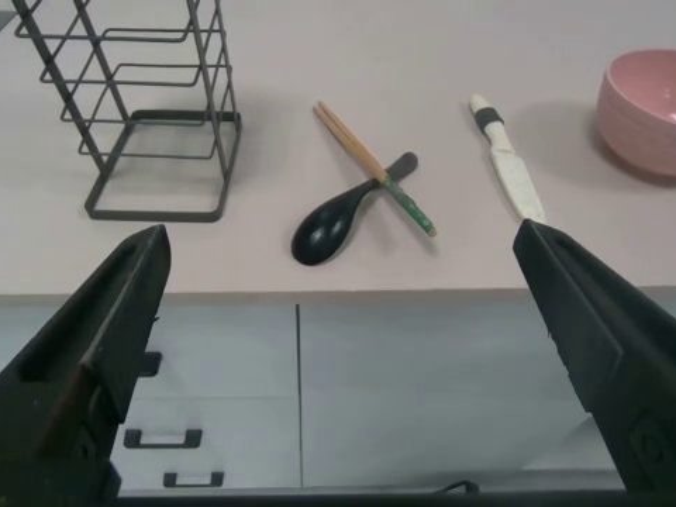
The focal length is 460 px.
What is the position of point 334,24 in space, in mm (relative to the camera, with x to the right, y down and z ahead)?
(-7, -333, 677)

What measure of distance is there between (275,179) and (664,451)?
1.259ft

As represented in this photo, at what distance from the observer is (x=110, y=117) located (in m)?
0.480

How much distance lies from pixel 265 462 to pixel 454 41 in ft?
2.363

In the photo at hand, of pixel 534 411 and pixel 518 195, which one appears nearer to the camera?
pixel 518 195

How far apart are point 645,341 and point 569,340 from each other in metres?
0.019

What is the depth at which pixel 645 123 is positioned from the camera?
41.6cm

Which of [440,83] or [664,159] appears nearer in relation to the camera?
[664,159]

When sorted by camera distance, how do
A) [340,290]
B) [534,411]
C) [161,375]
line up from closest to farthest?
[340,290], [161,375], [534,411]

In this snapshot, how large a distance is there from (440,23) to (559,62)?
0.181 meters

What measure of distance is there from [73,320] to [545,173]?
468 millimetres

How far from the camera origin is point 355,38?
648mm

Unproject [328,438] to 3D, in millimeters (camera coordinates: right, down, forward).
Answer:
(-16, 274, 680)

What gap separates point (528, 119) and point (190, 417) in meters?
0.548

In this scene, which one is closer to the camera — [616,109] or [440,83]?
[616,109]

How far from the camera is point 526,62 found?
638 mm

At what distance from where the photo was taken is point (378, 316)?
1.339 ft

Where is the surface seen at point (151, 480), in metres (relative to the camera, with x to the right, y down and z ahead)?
(-0.345, 0.420, 0.824)

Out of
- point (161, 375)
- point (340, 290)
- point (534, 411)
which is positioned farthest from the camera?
point (534, 411)

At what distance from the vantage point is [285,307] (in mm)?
388

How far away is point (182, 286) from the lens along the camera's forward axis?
34.4cm

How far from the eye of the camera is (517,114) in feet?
1.781

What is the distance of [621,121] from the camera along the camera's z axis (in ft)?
1.430
